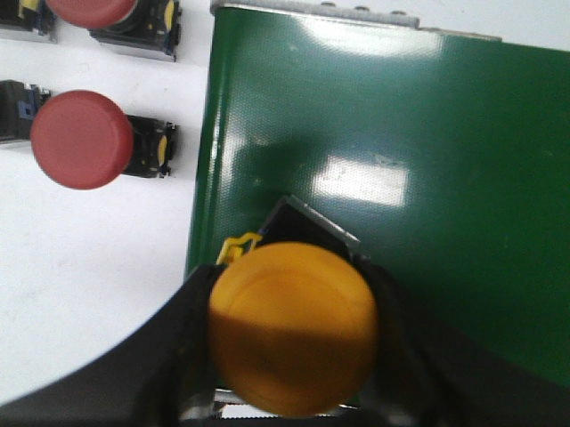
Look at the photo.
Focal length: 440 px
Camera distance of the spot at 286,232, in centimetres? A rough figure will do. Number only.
15

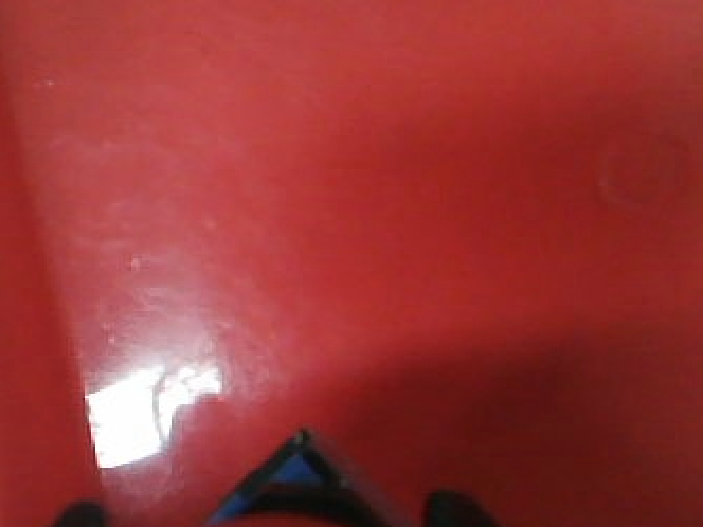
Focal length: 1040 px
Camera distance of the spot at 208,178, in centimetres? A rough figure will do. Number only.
20

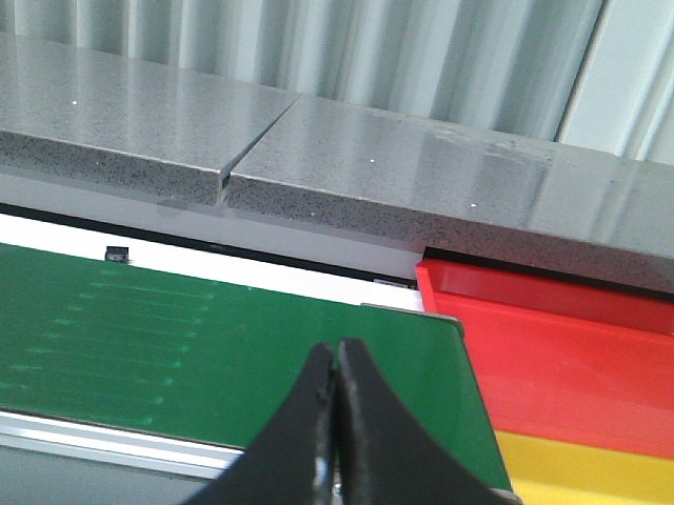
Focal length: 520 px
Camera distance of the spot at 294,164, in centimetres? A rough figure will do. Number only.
59

